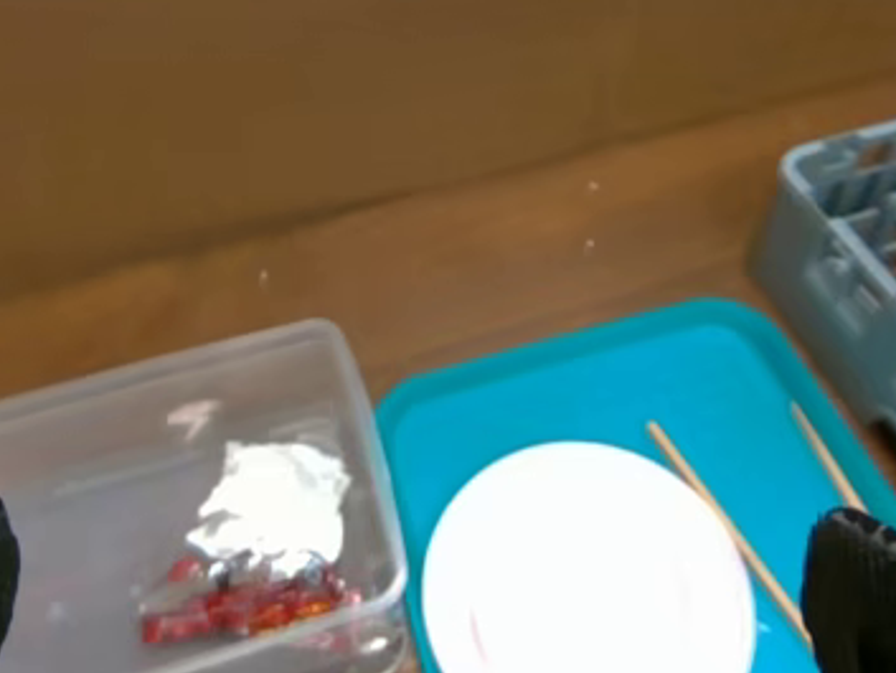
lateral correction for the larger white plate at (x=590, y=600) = right
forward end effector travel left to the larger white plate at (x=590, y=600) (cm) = 27
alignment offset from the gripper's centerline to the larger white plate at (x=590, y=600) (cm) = right by 10; down by 33
